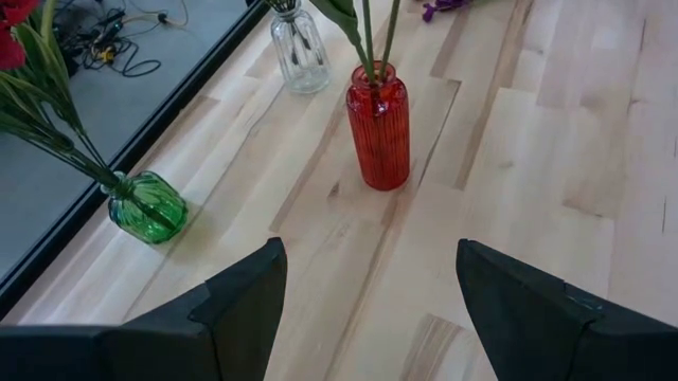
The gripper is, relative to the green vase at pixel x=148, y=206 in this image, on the right.
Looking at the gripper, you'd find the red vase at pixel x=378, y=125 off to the right in this shot.
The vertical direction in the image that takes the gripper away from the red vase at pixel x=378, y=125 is down.
